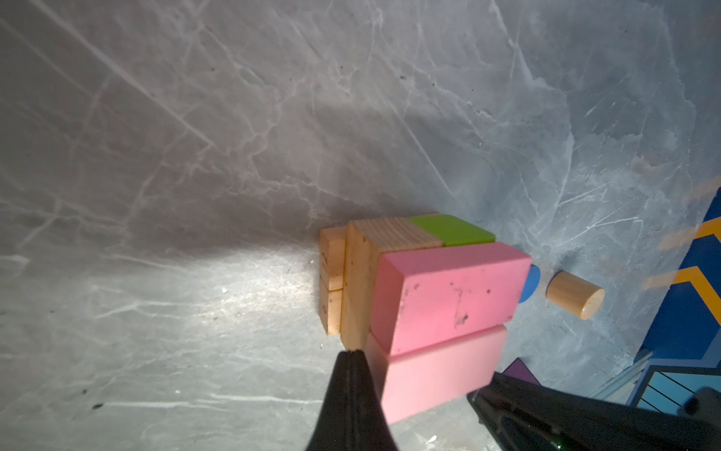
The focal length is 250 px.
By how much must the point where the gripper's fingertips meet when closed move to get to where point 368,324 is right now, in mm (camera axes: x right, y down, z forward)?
(7, -14, 3)

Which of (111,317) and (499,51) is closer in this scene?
(111,317)

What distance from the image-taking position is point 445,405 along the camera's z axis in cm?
23.0

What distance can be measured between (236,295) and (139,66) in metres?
0.088

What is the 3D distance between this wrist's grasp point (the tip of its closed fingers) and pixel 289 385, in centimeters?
7.4

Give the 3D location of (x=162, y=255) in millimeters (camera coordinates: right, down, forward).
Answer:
(-75, 13, 100)

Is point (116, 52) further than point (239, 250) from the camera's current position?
No

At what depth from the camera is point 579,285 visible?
0.220 m

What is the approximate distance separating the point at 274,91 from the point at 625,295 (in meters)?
0.471

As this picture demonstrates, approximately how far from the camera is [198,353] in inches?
4.67

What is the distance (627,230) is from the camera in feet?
0.884

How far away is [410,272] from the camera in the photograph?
0.077 m

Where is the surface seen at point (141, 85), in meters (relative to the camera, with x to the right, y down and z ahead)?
(-0.069, -0.042, 0.083)

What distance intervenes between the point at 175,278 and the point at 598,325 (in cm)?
45.9

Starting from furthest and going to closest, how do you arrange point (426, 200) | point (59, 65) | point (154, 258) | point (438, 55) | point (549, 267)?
point (549, 267), point (426, 200), point (438, 55), point (154, 258), point (59, 65)

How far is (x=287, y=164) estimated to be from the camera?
0.109 metres

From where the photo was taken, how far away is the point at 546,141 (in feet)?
0.562

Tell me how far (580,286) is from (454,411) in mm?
155

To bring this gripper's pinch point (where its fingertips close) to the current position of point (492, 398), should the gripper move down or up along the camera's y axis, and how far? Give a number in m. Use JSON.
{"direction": "down", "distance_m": 0.025}

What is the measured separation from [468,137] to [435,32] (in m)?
0.054

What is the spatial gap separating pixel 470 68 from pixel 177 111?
13.5 cm

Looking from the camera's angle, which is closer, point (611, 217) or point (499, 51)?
point (499, 51)

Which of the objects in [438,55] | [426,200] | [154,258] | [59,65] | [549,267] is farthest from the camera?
[549,267]

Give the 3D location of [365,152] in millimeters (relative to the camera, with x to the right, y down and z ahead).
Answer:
(7, -31, 121)

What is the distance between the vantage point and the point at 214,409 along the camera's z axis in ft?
0.434

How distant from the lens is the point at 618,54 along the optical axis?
0.174 meters

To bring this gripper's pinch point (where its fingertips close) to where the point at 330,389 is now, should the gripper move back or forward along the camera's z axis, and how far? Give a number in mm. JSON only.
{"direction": "back", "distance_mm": 20}
